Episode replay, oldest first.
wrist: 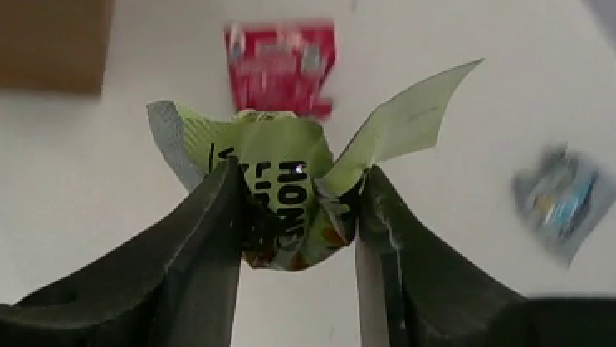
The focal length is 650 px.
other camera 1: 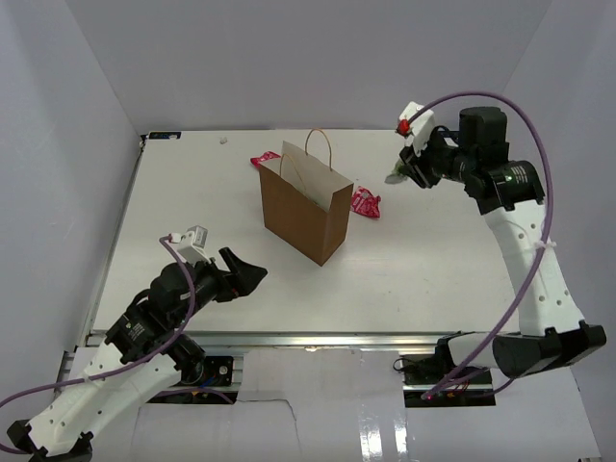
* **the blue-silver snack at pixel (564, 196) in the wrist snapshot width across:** 8.3 centimetres
